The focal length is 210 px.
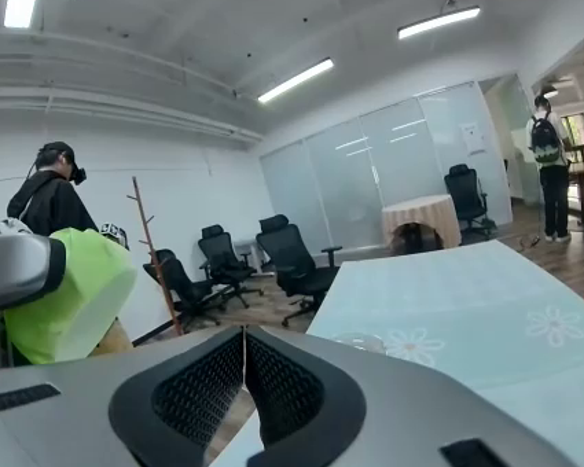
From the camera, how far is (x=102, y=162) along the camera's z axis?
170.4 centimetres

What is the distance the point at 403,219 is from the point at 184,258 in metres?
2.902

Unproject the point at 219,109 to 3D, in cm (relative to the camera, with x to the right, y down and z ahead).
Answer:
(-129.0, -234.1, 332.6)

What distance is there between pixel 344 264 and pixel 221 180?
2.905 m

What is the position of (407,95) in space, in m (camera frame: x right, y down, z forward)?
(2.016, -2.231, 2.952)

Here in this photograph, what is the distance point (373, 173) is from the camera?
137.41 inches

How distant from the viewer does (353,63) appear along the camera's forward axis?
3094 millimetres

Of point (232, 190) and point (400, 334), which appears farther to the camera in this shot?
point (232, 190)

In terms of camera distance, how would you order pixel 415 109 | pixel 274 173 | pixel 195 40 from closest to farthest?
1. pixel 195 40
2. pixel 415 109
3. pixel 274 173

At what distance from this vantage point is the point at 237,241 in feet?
11.326

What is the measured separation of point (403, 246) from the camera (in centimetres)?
315.2

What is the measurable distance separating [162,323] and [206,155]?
269.4 cm

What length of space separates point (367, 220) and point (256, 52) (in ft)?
11.105

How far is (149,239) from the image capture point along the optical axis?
56.36 inches

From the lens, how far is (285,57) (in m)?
2.649

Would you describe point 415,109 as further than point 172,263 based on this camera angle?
Yes

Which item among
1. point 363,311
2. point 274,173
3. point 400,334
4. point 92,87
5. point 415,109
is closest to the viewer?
point 400,334

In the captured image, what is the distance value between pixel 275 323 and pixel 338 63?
4.296 m

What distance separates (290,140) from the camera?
3.934m

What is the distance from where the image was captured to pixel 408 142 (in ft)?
10.330

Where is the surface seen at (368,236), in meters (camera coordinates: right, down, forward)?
(1.387, 0.068, 3.740)

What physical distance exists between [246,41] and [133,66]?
166.4 centimetres

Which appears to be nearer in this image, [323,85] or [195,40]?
[195,40]
